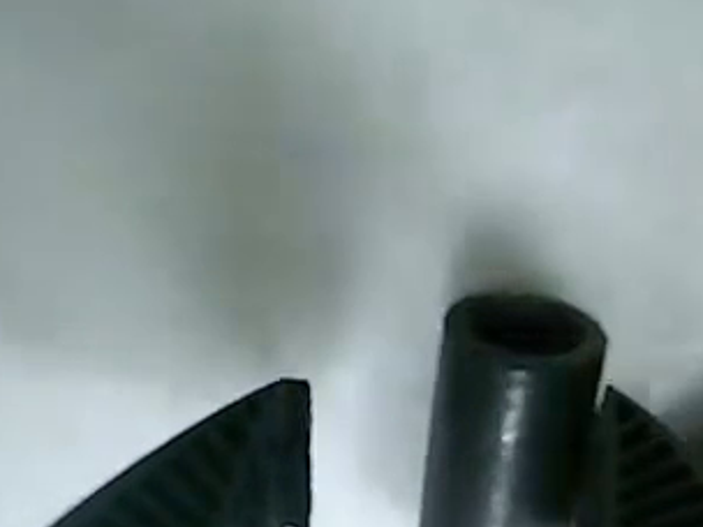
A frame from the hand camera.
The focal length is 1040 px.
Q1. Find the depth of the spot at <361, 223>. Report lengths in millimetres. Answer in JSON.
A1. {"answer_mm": 118}

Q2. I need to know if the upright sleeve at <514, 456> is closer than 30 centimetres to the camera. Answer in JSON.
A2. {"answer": true}

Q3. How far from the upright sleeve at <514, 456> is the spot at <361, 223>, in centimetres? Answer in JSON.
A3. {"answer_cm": 3.1}

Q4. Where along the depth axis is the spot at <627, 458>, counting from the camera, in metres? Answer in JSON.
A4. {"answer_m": 0.107}

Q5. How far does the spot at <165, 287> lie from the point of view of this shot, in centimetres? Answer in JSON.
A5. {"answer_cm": 12.2}

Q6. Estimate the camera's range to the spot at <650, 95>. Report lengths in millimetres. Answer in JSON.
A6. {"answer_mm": 112}

